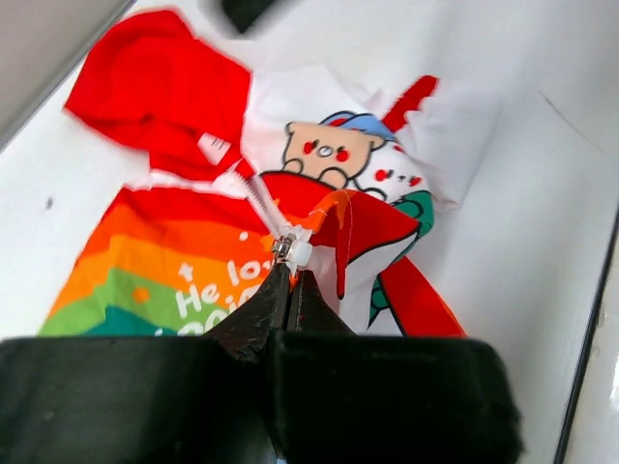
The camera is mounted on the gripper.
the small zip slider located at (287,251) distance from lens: 6 in.
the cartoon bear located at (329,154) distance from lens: 13 in.
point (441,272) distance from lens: 13 in.
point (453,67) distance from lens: 16 in.
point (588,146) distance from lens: 14 in.
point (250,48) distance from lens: 20 in.
